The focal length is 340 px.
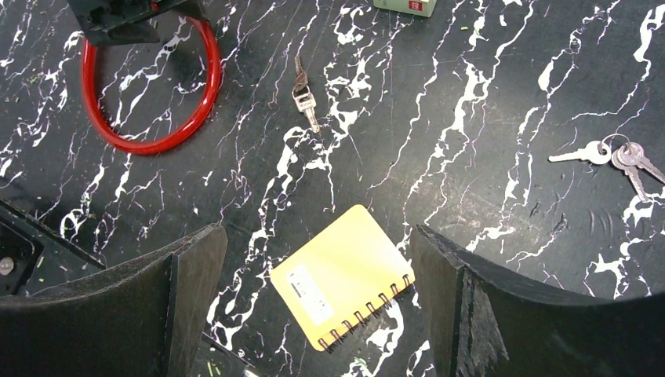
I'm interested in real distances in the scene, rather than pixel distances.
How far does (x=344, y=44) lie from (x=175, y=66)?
0.190 meters

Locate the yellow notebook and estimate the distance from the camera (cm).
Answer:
(341, 275), 28.8 cm

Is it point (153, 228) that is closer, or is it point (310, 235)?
point (310, 235)

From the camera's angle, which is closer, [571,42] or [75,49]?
[571,42]

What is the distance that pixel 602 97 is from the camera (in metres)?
0.274

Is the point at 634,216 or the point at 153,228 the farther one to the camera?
the point at 153,228

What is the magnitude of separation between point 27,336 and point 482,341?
3.46 inches

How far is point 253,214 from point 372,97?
6.20 inches

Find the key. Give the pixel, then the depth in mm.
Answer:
(303, 96), 327 mm

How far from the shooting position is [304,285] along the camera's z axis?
294 millimetres

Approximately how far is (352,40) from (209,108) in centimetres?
16.0

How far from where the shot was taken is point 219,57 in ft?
1.162

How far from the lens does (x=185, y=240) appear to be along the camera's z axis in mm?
122

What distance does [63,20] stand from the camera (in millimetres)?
420

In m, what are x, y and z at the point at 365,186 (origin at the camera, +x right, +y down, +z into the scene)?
(0.029, -0.005, 0.306)

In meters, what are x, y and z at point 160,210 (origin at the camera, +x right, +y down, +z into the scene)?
(-0.178, 0.019, 0.349)

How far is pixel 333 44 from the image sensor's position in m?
0.334

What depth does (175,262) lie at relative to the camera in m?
0.101

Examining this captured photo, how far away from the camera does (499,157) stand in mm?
285
